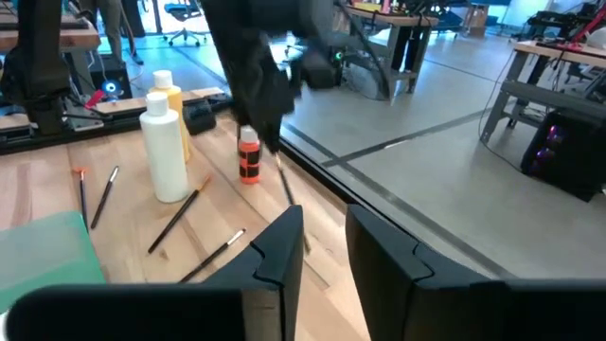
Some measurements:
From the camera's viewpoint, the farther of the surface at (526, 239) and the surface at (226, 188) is the surface at (526, 239).
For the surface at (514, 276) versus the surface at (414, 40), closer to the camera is the surface at (514, 276).
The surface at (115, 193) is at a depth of 0.48 m.
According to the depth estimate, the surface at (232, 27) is 0.30 m from the camera.
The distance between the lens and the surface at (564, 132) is 2.10 m.
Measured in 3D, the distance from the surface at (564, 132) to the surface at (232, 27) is 2.60 m.
